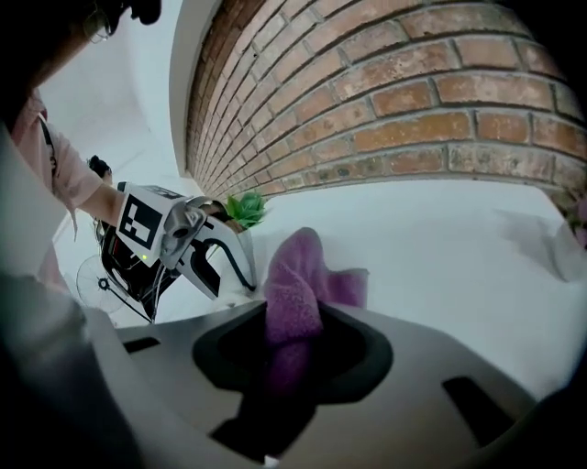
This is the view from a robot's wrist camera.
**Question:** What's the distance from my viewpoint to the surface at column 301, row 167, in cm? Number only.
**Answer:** 40.1

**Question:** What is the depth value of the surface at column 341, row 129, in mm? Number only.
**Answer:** 255

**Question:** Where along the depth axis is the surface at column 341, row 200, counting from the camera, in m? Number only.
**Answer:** 0.299

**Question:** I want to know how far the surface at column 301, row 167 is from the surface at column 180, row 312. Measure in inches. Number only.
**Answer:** 19.5

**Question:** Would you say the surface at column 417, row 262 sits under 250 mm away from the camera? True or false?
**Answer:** True

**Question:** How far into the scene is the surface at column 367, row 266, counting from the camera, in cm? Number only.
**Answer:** 14.7

